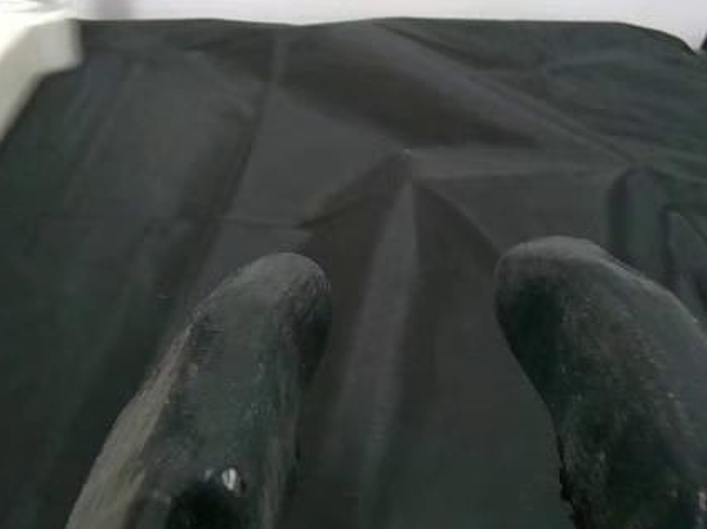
Judging by eye, the spot at pixel <558, 251> is 8.9 cm from the camera.
Measured from the camera, the closer of the spot at pixel <687, 392> and the spot at pixel <650, 216> is the spot at pixel <687, 392>.
The depth of the spot at pixel <577, 256> is 8.6 cm.
Of the spot at pixel <617, 487> and the spot at pixel <541, 370>, the one nearer the lens is the spot at pixel <617, 487>.
The estimated depth of the spot at pixel <605, 380> from the camera is 6.8 cm.
The 3D distance between the spot at pixel <605, 380> and the spot at pixel <617, 487> comes to 1.0 cm.
The segment joining the spot at pixel <577, 256> and the spot at pixel <650, 216> has a length of 19.2 cm.
